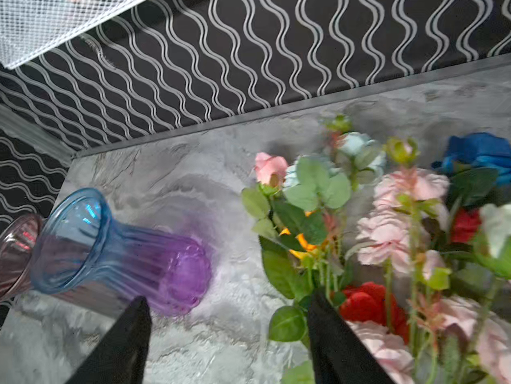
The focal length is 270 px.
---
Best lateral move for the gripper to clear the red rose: left.
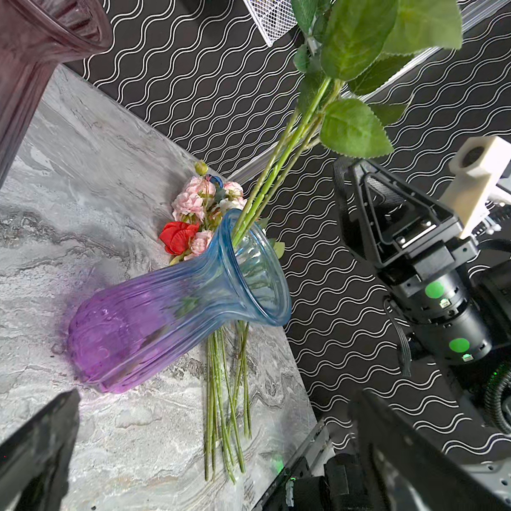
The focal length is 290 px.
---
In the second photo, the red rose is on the left.
